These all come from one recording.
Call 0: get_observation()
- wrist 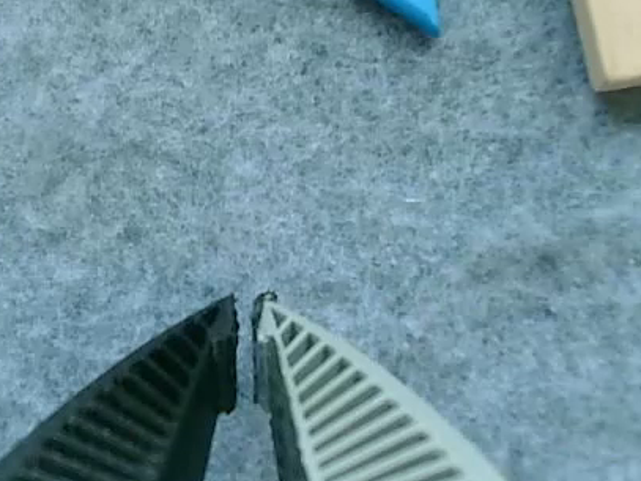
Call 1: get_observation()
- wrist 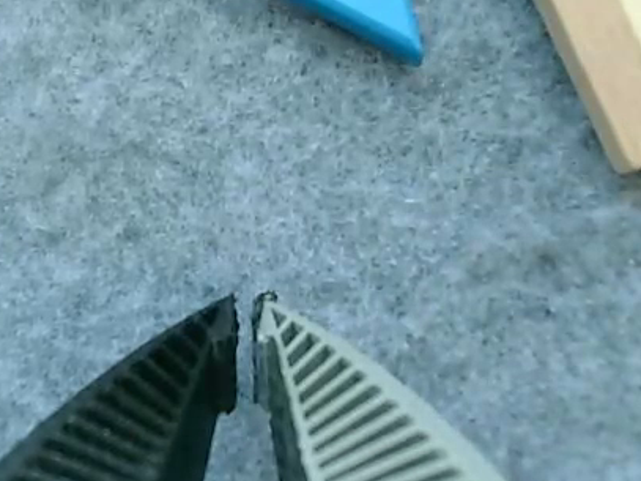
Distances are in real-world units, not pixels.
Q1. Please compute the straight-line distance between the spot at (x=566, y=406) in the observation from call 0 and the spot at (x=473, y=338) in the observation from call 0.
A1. approximately 1.8cm

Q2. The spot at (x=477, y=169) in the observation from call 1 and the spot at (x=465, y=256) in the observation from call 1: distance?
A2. approximately 1.5cm

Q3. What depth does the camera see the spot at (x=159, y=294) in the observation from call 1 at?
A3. approximately 13.0cm

